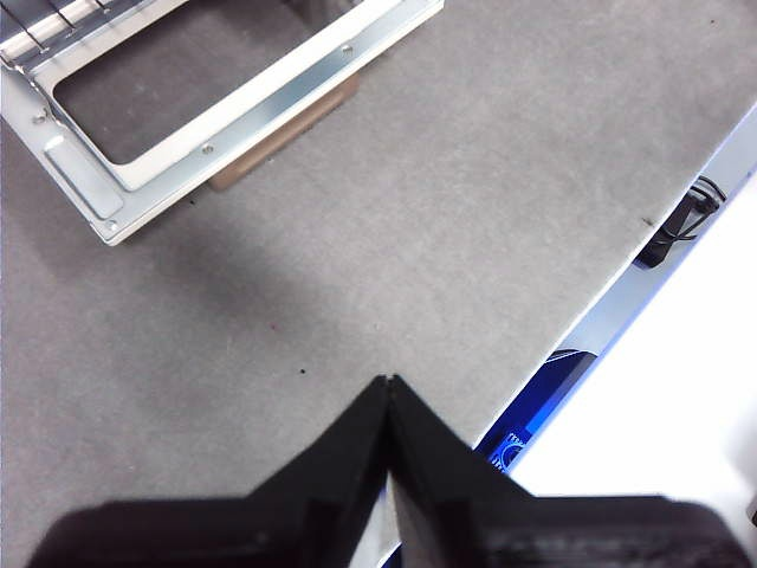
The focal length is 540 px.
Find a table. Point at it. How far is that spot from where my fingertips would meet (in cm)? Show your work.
Where the fingertips would meet: pixel (391, 413), depth: about 12.3 cm
Table: pixel (473, 178), depth: about 40.2 cm
Ahead = object depth - fingertip depth = 40.2 - 12.3 = 27.9 cm
Right of the fingertips: about 6.4 cm
Down from the fingertips: about -11.0 cm
Total distance = sqrt(ahead^2 + right^2 + down^2) = sqrt(27.9^2 + 6.4^2 + (-11.0)^2) = 30.7 cm
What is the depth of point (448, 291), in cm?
37.3
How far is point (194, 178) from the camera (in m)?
0.339
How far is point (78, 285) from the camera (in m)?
0.365
